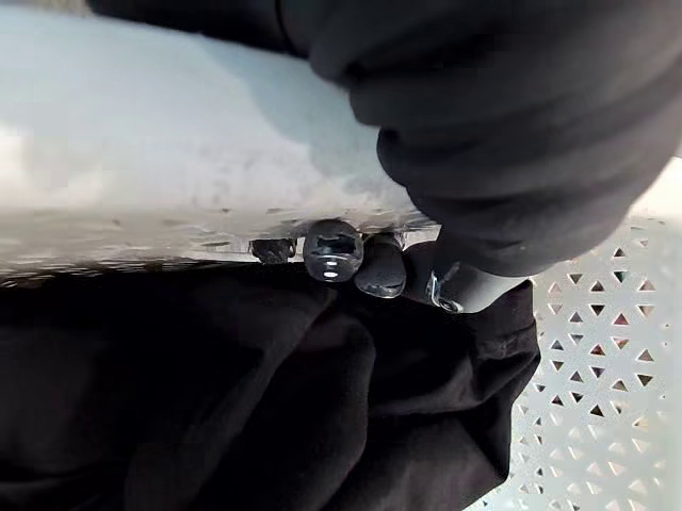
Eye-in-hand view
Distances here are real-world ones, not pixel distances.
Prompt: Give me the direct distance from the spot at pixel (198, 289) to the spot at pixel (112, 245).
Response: About 0.042 m.

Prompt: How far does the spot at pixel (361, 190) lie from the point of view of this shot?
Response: About 0.075 m.

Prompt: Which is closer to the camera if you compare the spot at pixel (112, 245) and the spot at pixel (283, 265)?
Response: The spot at pixel (112, 245).

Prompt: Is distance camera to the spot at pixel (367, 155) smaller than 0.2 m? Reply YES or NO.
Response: YES.

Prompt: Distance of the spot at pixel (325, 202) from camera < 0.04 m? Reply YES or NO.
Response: NO.

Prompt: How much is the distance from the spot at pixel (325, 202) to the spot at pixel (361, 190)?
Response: About 0.009 m.

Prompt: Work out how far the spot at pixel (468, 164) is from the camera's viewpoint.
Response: About 0.056 m.

